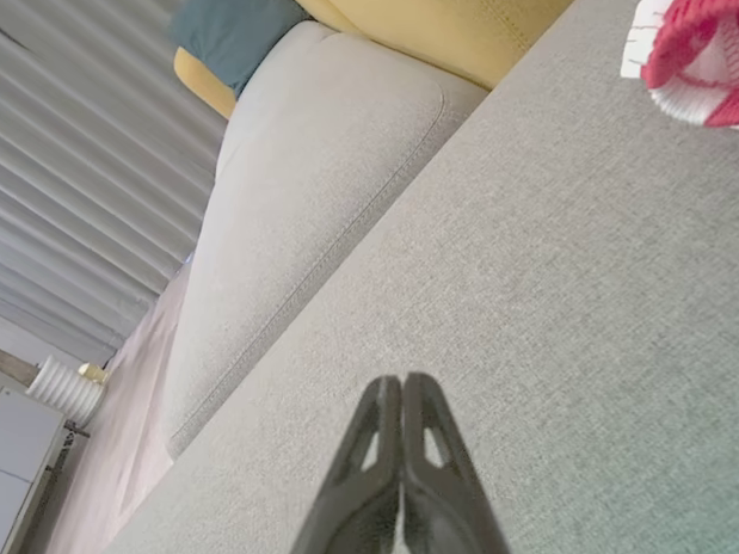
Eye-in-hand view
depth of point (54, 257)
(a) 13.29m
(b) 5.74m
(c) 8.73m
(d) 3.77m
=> d
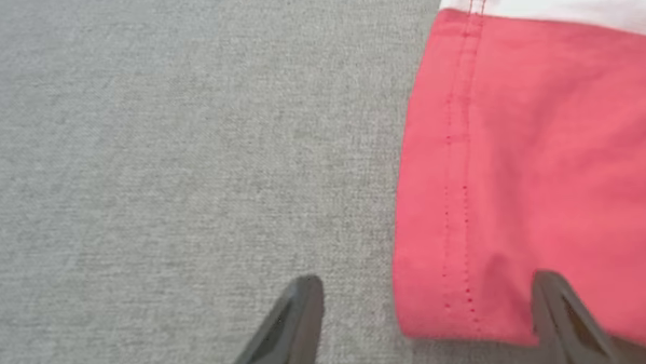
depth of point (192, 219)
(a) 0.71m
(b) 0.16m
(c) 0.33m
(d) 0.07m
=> b
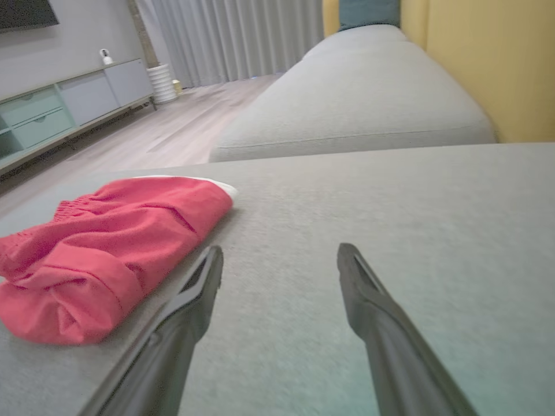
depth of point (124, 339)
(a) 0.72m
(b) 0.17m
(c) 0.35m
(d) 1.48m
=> b
